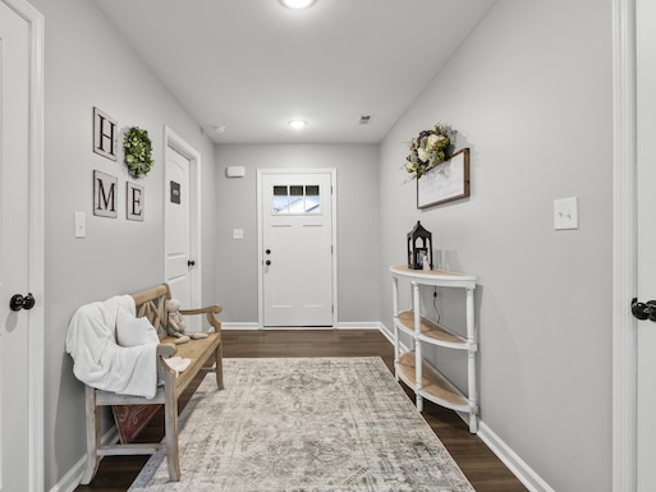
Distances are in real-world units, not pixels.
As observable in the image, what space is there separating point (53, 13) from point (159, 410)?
231 centimetres

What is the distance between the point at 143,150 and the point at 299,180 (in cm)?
254

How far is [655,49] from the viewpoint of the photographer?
3.75ft

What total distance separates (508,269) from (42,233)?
2.16 meters

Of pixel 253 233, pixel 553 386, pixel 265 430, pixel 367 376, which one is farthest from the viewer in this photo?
pixel 253 233

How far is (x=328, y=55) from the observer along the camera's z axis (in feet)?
8.12

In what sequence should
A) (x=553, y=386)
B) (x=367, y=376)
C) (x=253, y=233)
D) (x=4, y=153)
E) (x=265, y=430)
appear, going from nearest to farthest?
(x=4, y=153) → (x=553, y=386) → (x=265, y=430) → (x=367, y=376) → (x=253, y=233)

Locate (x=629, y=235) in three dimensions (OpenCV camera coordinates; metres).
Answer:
(0.96, -0.03, 1.25)

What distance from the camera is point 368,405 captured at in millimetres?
2524

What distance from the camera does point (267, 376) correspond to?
3027mm

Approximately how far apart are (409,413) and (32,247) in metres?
2.30

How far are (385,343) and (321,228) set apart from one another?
161cm

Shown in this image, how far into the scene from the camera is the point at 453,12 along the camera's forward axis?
206cm

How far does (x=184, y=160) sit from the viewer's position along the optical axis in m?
3.59

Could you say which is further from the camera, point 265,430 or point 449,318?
point 449,318

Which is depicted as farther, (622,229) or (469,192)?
(469,192)

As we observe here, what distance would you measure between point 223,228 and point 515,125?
11.7 ft

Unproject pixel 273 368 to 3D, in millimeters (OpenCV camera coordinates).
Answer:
(-500, 1092, 3208)

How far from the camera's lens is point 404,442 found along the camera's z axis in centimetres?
208

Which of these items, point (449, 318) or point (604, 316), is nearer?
point (604, 316)

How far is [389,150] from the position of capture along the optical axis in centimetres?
424

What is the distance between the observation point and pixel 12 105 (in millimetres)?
1239

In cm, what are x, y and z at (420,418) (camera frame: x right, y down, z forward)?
(57, 109, 237)
